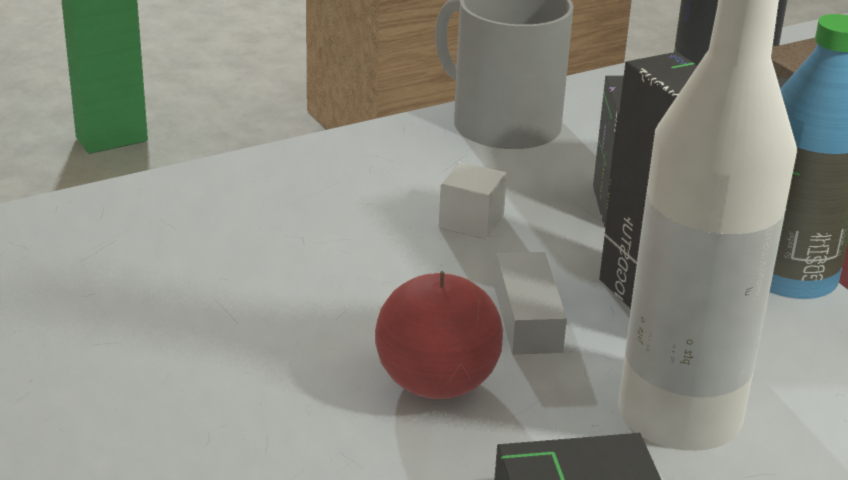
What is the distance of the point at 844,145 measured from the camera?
36.25 inches

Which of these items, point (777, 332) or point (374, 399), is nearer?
point (374, 399)

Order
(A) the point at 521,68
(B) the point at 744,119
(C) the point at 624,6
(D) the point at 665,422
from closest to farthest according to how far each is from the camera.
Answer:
(B) the point at 744,119
(D) the point at 665,422
(A) the point at 521,68
(C) the point at 624,6

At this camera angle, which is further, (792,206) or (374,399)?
(792,206)

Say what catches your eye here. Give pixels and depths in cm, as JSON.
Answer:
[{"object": "block", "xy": [529, 303], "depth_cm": 92.0}, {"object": "cube", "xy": [472, 200], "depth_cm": 102.2}]

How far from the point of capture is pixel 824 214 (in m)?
0.948

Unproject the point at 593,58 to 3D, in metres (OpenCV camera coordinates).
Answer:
(0.289, -0.309, 2.443)

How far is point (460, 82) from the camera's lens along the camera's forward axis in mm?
1153

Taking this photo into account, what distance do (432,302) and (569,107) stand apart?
1.391ft

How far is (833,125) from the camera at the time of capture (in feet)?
2.996

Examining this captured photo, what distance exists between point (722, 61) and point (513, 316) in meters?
0.240

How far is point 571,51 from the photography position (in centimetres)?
241.0

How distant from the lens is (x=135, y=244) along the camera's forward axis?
1.013m

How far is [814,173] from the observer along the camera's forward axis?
93.2cm

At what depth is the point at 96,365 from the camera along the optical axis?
893 millimetres

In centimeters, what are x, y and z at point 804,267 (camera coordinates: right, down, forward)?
(25.7, 1.9, 97.0)

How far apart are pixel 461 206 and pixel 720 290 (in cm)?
28.4

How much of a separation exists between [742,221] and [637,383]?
0.131 metres
